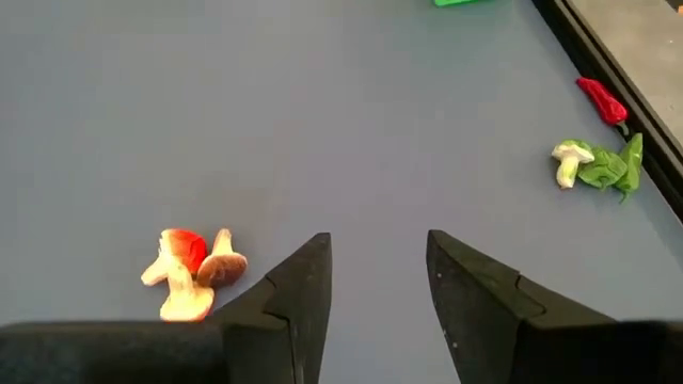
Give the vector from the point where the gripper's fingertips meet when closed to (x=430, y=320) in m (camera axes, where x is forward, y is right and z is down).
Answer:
(0.098, 0.043, 0.059)

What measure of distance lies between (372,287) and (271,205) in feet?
0.275

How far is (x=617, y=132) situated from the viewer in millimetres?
291

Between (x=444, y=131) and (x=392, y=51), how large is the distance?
0.301 ft

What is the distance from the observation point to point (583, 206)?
0.837ft

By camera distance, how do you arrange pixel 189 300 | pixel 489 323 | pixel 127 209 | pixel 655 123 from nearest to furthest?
pixel 489 323, pixel 189 300, pixel 127 209, pixel 655 123

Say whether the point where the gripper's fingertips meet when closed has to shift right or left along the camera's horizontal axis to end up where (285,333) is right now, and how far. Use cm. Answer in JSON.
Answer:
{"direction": "left", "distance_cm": 2.0}

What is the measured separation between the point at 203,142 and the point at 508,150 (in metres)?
0.230

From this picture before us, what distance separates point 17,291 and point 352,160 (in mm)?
212

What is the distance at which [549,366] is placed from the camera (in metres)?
0.052

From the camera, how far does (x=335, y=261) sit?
0.711 ft

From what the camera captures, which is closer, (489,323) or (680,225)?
(489,323)

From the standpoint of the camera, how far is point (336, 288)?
0.209 metres

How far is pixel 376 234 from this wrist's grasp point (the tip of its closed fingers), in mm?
120

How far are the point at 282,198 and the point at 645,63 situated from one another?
2.137 meters

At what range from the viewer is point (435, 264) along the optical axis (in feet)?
0.314

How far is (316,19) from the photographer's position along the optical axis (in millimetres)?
315

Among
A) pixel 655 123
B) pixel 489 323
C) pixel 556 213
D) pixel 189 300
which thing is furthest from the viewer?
pixel 655 123

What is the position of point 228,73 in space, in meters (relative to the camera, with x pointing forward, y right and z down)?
(0.276, -0.089, -0.094)

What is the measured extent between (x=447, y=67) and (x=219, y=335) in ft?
1.035

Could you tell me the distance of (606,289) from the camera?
0.745ft

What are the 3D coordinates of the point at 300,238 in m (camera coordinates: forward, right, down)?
(0.221, -0.026, 0.030)

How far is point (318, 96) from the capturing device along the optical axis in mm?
275

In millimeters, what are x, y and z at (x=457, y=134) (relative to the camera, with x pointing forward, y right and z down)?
(272, 92, -44)

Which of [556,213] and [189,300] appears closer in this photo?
[189,300]

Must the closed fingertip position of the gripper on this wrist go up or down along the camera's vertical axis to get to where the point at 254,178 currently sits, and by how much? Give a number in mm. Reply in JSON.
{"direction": "up", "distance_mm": 27}
